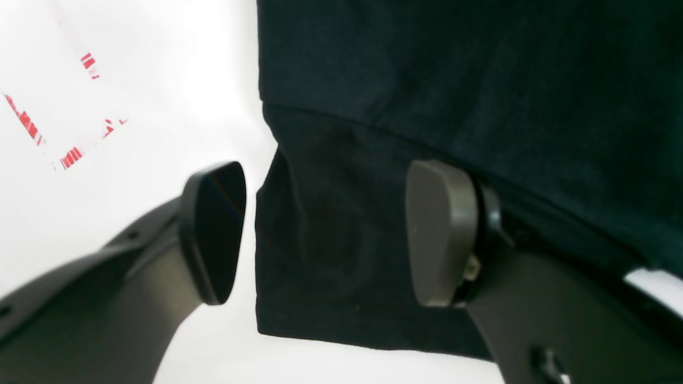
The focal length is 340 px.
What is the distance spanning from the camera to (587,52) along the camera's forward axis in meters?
0.135

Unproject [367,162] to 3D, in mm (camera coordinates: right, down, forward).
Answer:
(11, -13, 148)

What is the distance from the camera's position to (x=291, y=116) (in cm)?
15.0

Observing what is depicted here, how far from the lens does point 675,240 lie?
13.1cm

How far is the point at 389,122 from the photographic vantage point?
14.1cm

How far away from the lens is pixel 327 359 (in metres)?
0.207

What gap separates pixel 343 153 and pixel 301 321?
0.105 m

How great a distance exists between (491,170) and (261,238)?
0.115m

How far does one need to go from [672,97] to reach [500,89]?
0.219 feet

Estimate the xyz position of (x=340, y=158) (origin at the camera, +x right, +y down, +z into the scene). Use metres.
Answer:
(-0.001, -0.015, 0.151)

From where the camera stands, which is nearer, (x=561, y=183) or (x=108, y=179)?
(x=561, y=183)

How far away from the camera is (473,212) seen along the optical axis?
75 millimetres

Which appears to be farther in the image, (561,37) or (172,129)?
(172,129)

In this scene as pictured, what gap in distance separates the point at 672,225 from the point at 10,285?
446 millimetres

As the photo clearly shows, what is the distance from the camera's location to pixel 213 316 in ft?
0.742

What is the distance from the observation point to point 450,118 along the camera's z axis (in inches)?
5.44

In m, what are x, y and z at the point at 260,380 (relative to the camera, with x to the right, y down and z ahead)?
(-0.057, 0.133, 0.230)

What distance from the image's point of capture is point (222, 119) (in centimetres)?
18.2

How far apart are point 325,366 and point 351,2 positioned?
201 millimetres

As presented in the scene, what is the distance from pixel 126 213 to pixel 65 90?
3.34 inches
